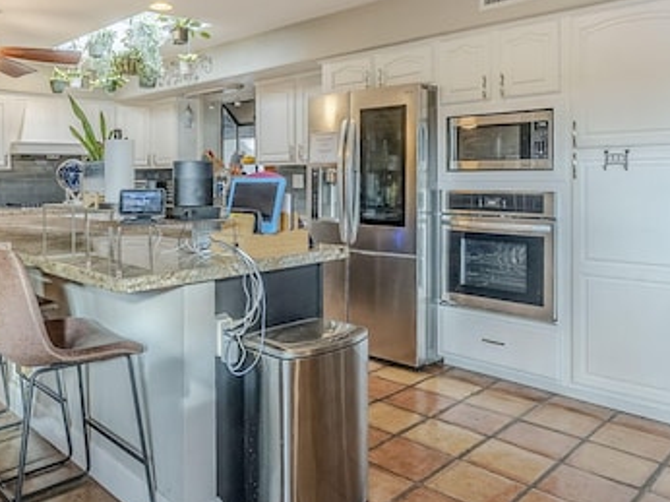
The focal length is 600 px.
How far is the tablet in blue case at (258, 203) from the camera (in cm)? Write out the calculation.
Opposite edges: (256, 172), (256, 233)
Real span: about 23.2 cm
Span in pixels = 233 - 172 = 61 px
Depth = focal length * real span / span in pixels = 600 * 23.2 / 61 = 228.2 cm
